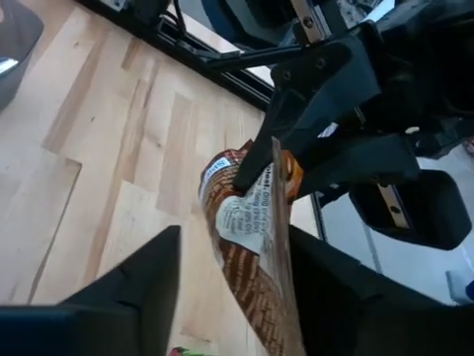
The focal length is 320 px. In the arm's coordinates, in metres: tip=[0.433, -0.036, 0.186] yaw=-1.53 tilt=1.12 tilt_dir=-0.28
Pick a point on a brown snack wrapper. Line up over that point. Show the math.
Brown snack wrapper: pixel (248, 217)
Spot straight below the gripper: (73, 344)
Offset right in the image ≈ -0.001 m
Offset up in the image ≈ 0.002 m
Image right, in the arm's axes = (cos(yaw), sin(yaw)) = (cos(-1.53), sin(-1.53)) = (0.041, -0.999)
Image up, in the arm's axes = (-sin(yaw), cos(yaw)) = (0.999, 0.041)
Move = offset right × image right + offset up × image up = -0.001 × (0.041, -0.999) + 0.002 × (0.999, 0.041) = (0.002, 0.001) m
New position = tip + move = (0.433, -0.036) + (0.002, 0.001) = (0.435, -0.035) m
Length of the move = √(0.002² + 0.001²) = 0.002 m
Lined up before the move (within 0.02 m)? 0.002 < 0.02, so yes
